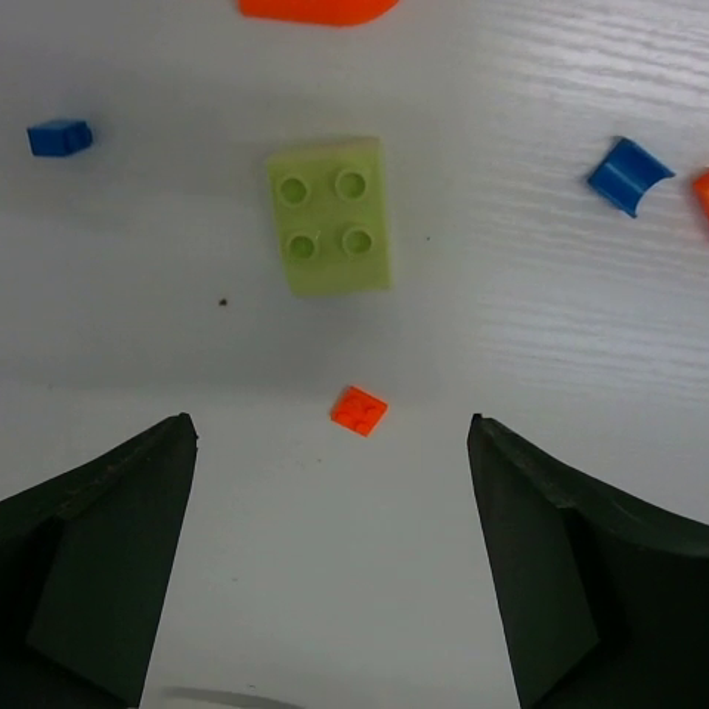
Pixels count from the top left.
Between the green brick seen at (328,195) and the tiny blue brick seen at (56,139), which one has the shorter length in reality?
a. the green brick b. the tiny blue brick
b. the tiny blue brick
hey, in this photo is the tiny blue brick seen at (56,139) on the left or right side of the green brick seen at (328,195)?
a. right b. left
b. left
